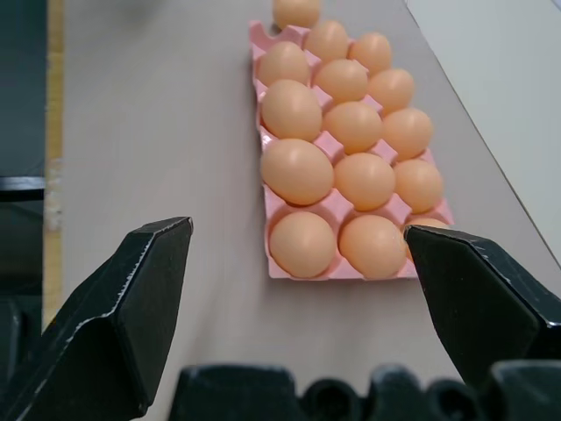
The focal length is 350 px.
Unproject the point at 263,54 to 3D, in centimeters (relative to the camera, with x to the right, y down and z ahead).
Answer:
(-1.1, -12.3, 27.3)

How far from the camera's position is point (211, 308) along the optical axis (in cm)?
20.2

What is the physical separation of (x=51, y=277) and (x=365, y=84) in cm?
25.1

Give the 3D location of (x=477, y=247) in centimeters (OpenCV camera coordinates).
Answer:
(4.3, 0.8, 7.4)

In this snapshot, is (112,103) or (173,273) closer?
(173,273)

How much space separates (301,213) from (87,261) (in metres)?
0.126

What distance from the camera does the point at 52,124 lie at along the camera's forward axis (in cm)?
23.0

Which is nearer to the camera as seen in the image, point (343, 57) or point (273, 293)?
point (273, 293)

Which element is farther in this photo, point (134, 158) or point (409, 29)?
point (409, 29)

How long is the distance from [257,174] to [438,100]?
0.231 m

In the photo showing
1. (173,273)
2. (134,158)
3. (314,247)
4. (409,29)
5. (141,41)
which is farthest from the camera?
(409,29)

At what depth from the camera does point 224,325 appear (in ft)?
0.653

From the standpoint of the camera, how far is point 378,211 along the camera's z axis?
0.230 meters

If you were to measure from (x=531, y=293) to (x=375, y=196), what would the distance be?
0.540 ft

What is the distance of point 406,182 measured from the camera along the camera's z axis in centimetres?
23.8

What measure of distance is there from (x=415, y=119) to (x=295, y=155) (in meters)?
0.112

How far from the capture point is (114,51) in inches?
10.82

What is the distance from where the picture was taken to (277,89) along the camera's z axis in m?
0.235

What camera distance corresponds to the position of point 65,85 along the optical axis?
0.812 ft

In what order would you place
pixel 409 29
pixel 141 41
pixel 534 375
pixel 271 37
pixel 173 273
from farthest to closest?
1. pixel 409 29
2. pixel 271 37
3. pixel 141 41
4. pixel 173 273
5. pixel 534 375

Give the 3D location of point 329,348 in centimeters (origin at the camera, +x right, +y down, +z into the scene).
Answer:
(3.2, 8.4, 20.9)

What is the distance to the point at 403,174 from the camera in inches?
9.51

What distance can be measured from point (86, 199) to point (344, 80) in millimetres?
201
